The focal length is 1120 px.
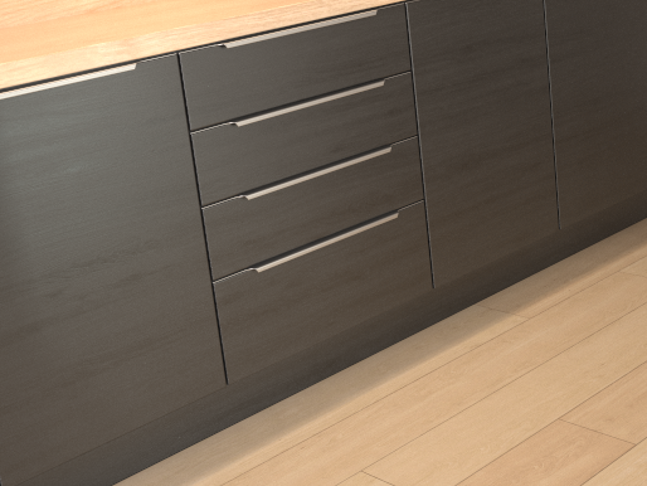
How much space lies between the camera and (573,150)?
2.98 metres

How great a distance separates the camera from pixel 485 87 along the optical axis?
106 inches

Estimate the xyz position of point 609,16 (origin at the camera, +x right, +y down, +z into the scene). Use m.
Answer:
(0.78, -0.62, 3.00)

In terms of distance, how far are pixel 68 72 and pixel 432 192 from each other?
0.99 meters

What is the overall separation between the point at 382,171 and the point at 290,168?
271 mm

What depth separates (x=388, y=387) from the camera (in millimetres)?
2476

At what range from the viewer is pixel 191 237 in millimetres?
2184

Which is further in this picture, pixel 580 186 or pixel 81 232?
pixel 580 186

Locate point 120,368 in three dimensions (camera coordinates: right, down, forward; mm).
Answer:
(-380, 233, 2124)

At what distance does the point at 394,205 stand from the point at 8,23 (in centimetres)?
96

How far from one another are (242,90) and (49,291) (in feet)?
1.79

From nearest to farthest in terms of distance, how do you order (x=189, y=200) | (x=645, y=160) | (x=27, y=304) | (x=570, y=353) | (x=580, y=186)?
(x=27, y=304) < (x=189, y=200) < (x=570, y=353) < (x=580, y=186) < (x=645, y=160)

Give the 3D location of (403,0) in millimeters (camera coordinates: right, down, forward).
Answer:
(180, -544, 2472)

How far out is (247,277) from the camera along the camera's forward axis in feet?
7.53

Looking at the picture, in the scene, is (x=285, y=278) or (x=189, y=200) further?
(x=285, y=278)

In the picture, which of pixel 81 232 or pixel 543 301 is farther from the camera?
pixel 543 301

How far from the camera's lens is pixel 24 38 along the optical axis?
2221 millimetres

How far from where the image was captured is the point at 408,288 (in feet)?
8.61

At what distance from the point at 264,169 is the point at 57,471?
703 mm

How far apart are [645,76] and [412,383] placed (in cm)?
126

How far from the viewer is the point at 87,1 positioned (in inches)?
103

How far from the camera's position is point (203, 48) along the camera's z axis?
6.99ft

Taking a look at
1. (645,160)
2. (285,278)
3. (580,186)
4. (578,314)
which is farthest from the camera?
(645,160)
